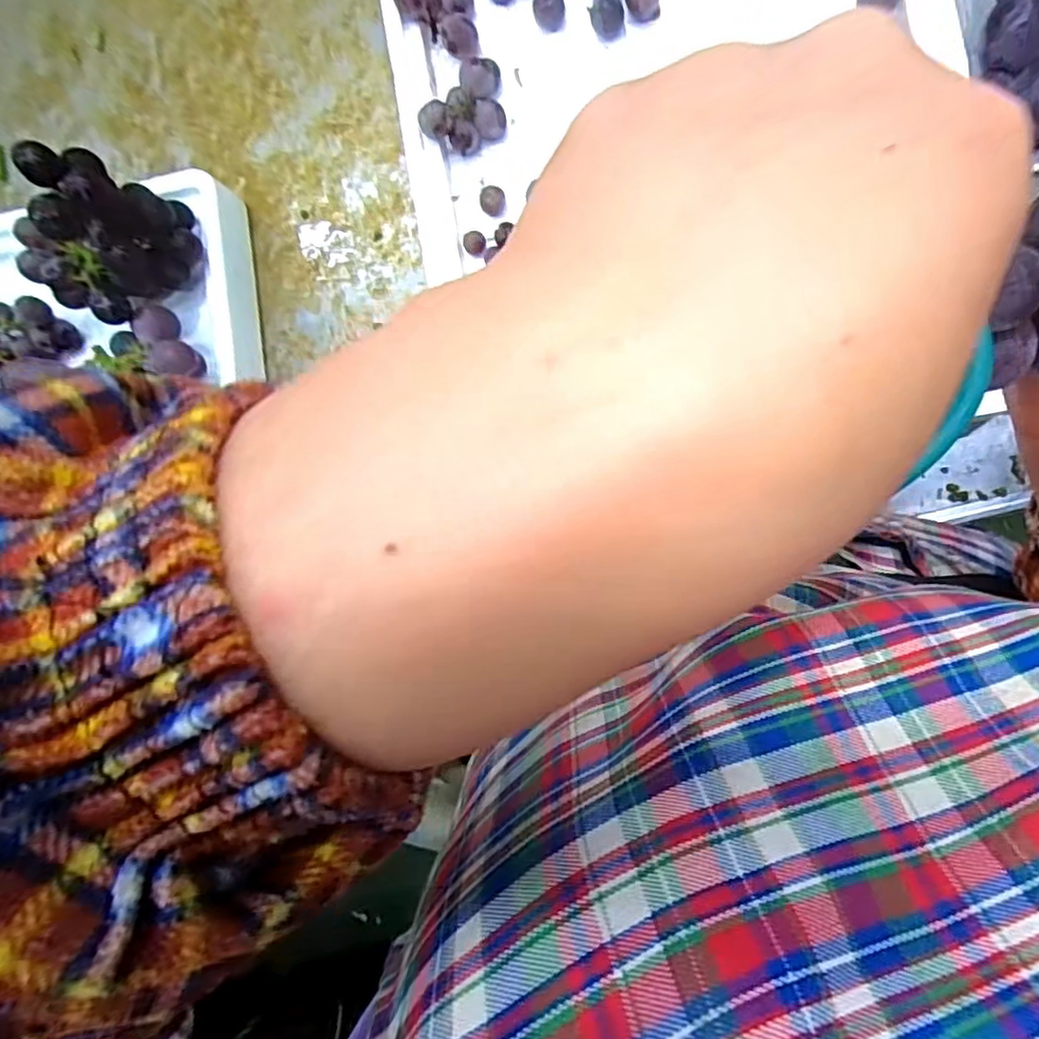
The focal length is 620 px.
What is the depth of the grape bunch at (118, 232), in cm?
42.2
